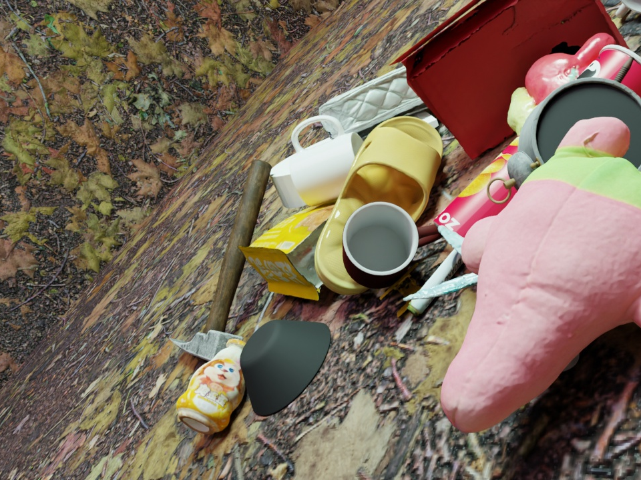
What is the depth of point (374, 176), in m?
0.675
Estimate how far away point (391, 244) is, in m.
0.588
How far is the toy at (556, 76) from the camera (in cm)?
62.5
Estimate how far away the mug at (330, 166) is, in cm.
81.0
